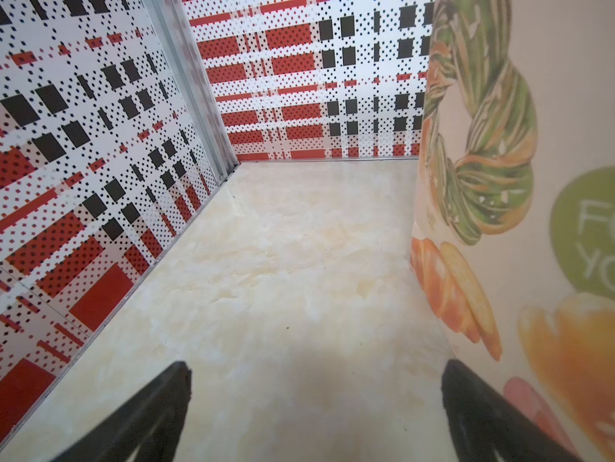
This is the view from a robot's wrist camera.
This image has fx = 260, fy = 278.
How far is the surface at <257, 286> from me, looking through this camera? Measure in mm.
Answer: The camera is 267 mm from the surface at <257, 286>.
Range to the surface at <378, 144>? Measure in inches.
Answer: The surface at <378, 144> sits about 17.9 in away.
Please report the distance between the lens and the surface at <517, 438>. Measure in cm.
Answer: Roughly 5.9 cm from the viewpoint.
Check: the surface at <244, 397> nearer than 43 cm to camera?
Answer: yes
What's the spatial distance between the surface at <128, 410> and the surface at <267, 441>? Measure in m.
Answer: It comes to 0.130 m.
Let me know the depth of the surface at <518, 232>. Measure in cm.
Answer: The depth is 10.1 cm.
